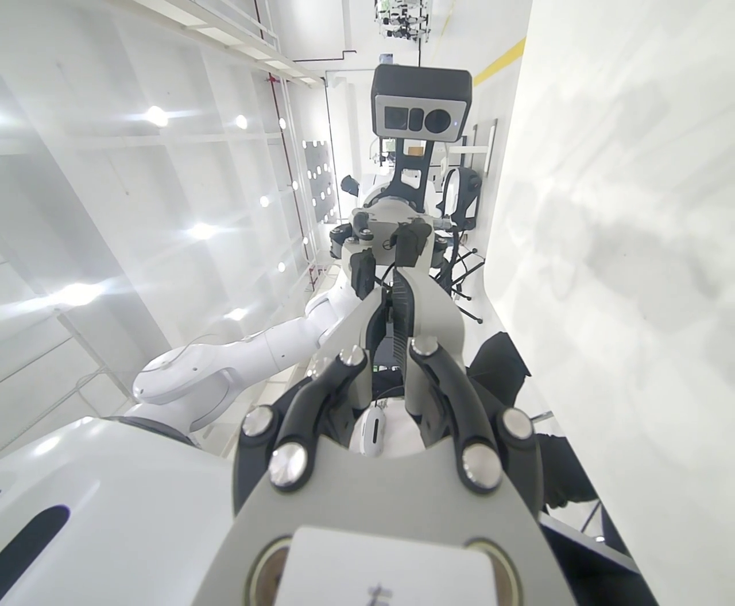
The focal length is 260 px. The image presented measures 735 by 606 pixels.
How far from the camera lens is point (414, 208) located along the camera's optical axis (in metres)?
0.26

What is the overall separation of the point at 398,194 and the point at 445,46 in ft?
18.73

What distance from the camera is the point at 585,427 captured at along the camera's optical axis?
0.23 metres

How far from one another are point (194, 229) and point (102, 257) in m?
1.21

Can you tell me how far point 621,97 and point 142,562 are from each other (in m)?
0.57

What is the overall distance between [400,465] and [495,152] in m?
2.76

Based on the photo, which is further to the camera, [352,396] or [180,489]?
[180,489]

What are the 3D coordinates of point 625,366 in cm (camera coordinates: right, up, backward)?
(17.6, -6.2, -19.1)

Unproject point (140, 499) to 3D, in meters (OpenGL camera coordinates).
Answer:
(-0.254, -0.221, -0.260)

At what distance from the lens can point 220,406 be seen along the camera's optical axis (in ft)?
1.47

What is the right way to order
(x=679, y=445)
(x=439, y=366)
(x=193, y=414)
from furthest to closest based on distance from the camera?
(x=193, y=414) → (x=679, y=445) → (x=439, y=366)

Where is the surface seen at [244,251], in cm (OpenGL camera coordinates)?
(-290.5, 65.1, -510.4)

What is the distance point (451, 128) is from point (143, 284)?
4.79m

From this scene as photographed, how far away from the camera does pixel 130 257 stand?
3388 millimetres

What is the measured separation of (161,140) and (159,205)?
0.94 metres

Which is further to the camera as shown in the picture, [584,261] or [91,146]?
[91,146]

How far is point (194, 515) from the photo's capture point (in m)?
0.27

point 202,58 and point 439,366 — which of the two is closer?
point 439,366

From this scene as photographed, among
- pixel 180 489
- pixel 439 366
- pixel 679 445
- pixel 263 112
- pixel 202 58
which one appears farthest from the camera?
pixel 263 112

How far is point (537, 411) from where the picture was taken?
1.50 m

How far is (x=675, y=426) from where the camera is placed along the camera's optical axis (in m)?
0.15

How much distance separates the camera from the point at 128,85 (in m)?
3.40

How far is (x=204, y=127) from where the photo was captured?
4.37 metres
